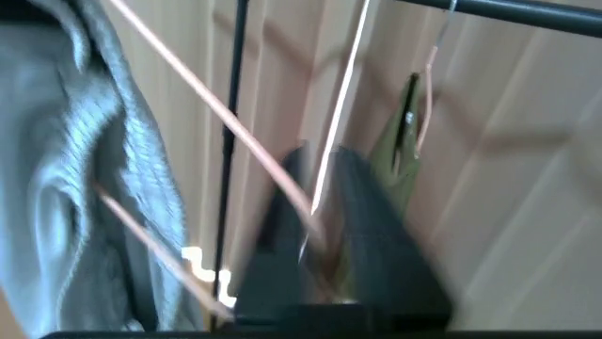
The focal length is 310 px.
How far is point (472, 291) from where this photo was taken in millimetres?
600

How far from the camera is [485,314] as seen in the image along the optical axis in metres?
0.606
